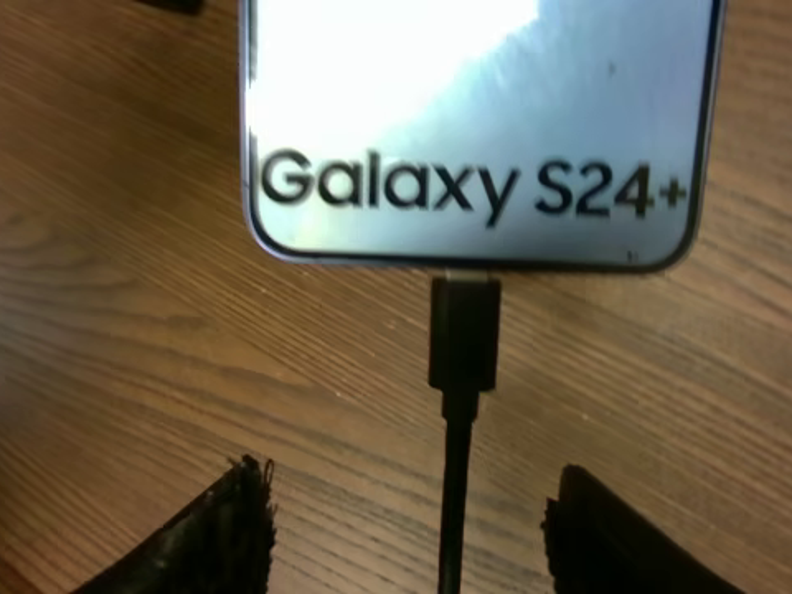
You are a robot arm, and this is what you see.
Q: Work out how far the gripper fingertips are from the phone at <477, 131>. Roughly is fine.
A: Around 6cm, I'd say.
